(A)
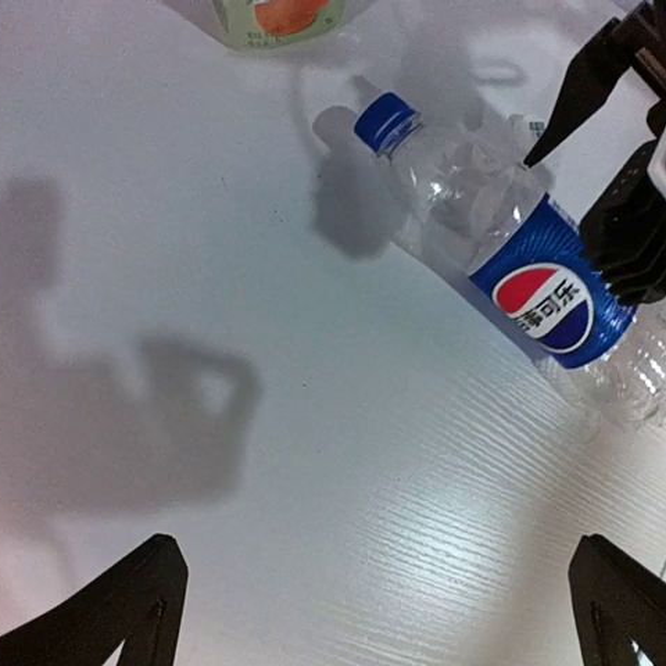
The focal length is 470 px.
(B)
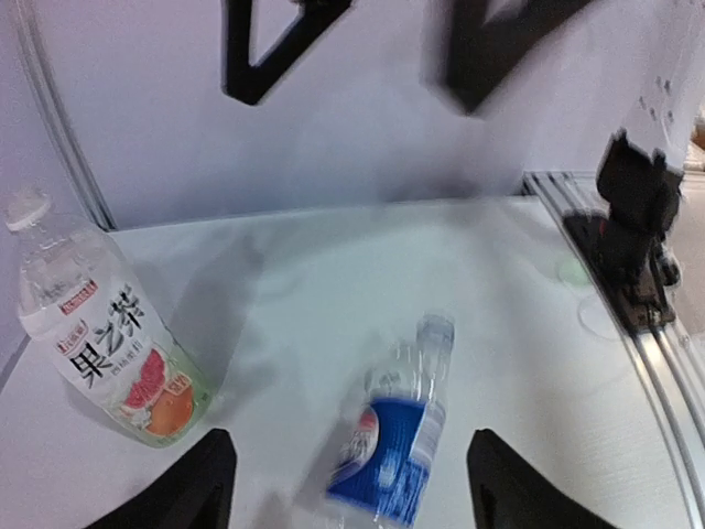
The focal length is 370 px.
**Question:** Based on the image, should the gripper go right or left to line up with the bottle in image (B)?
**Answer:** Left.

